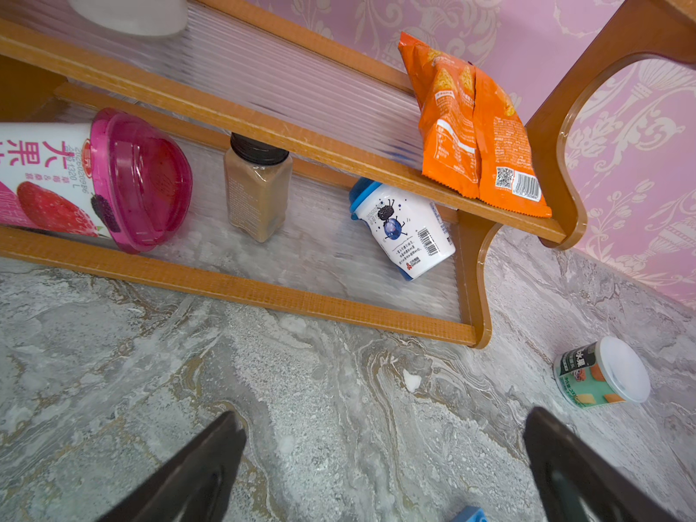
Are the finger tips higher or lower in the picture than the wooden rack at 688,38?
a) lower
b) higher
a
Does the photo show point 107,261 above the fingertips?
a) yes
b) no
a
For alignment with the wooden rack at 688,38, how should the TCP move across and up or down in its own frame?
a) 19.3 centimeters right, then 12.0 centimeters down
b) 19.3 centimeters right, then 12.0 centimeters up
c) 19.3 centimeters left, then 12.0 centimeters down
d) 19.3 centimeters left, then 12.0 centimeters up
b
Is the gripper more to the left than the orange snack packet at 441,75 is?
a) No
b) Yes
b
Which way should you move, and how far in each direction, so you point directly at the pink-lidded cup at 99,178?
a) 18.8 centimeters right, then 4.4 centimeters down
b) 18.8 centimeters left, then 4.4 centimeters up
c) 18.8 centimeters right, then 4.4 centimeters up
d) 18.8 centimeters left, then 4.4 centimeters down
b
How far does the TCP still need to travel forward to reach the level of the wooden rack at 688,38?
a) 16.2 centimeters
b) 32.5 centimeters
a
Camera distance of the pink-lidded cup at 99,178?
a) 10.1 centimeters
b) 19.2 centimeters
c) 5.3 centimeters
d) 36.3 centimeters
b
